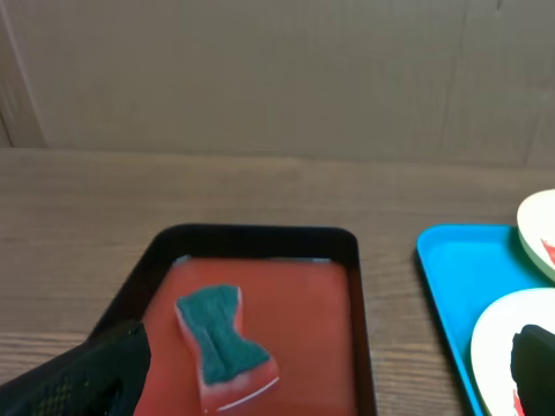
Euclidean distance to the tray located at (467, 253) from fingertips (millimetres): 340
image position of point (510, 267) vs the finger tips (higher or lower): higher
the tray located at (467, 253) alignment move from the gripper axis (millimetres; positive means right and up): [146, -147]
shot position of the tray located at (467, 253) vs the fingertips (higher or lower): higher
